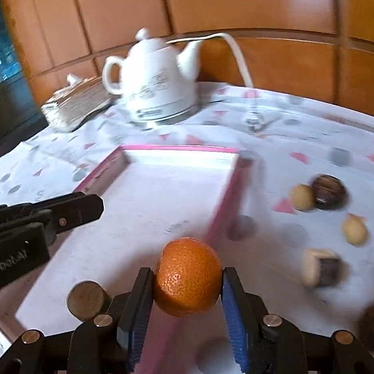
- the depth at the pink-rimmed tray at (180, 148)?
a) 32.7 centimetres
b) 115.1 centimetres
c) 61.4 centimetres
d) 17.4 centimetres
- a) 32.7 centimetres
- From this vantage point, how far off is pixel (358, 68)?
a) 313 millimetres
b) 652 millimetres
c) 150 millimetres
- a) 313 millimetres
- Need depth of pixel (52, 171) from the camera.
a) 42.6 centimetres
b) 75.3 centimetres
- a) 42.6 centimetres
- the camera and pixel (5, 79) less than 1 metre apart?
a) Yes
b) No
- b) No
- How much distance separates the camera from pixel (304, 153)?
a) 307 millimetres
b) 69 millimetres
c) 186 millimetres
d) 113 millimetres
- a) 307 millimetres
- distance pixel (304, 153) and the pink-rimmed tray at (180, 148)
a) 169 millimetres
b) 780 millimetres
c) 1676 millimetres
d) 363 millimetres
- a) 169 millimetres
